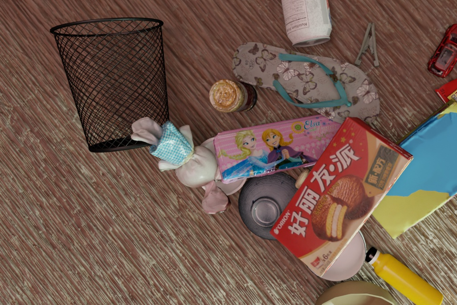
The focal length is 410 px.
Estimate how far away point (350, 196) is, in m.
0.621
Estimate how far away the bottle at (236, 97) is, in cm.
72.2
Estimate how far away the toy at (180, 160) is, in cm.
70.5
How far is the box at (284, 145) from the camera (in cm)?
70.1
